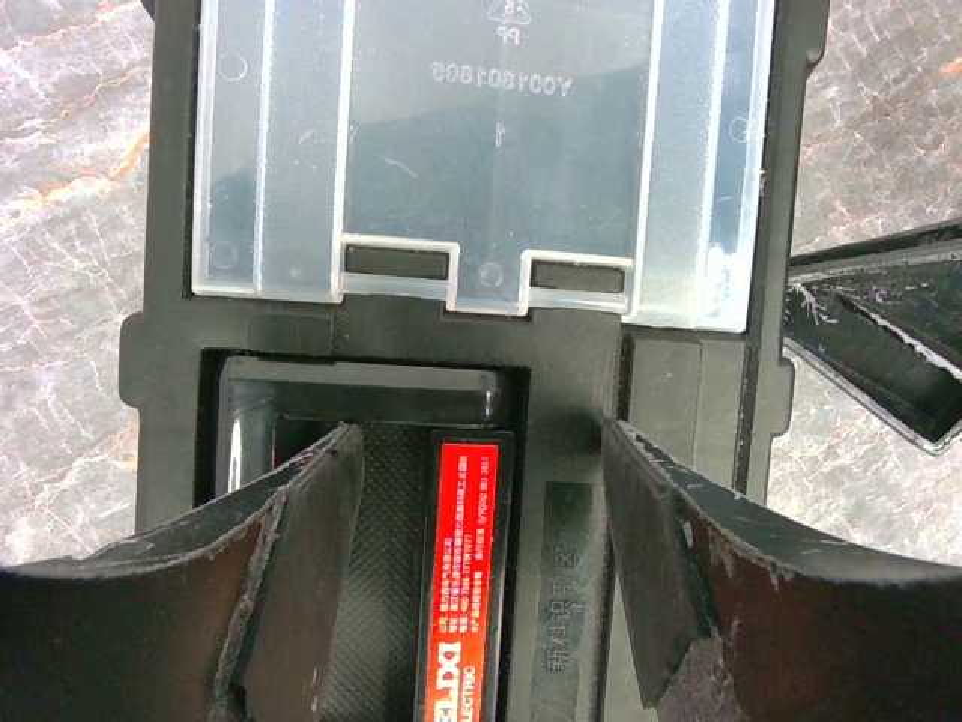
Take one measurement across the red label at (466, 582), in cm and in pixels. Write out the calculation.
Actual size ≈ 1.4 cm
Opposite edges: (434, 581), (489, 584)
Apparent size = √((489 − 434)² + (584 − 581)²) = 55 px
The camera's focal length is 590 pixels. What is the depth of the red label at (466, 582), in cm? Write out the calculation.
Depth = focal length × actual size / apparent size = 590 × 1.4 / 55 = 15.0 cm
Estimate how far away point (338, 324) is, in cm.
14.1
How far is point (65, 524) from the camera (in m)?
0.328
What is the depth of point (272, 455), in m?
0.140
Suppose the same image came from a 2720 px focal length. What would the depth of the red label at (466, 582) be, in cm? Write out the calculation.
Depth = focal length × actual size / apparent size = 2720 × 1.4 / 55 = 69.2 cm
